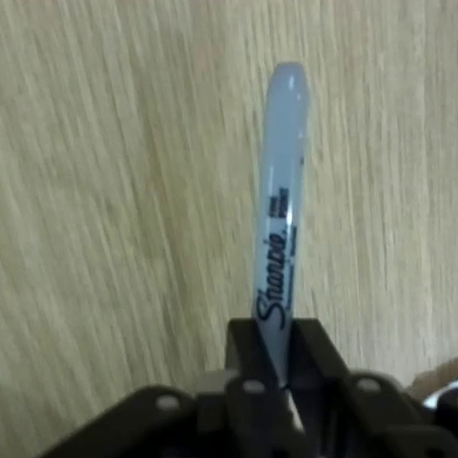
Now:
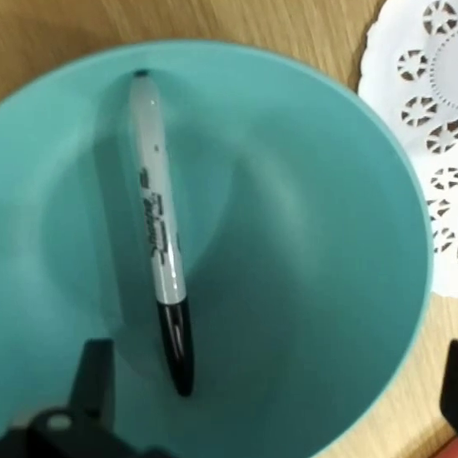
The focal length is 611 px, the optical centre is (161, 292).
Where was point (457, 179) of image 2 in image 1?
out of view
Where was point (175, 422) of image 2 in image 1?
out of view
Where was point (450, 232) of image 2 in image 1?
out of view
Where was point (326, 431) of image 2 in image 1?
out of view
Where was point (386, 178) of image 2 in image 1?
out of view
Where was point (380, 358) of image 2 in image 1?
out of view
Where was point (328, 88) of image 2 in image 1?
out of view
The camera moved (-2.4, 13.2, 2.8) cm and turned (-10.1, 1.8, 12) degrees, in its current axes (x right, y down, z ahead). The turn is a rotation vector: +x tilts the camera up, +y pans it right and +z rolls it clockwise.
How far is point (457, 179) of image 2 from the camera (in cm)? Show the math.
Same point in image 1: out of view, so can't triangulate
Depth ≈ 25.0 cm
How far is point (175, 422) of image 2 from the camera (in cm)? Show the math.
Same point in image 1: out of view, so can't triangulate
Depth ≈ 25.5 cm
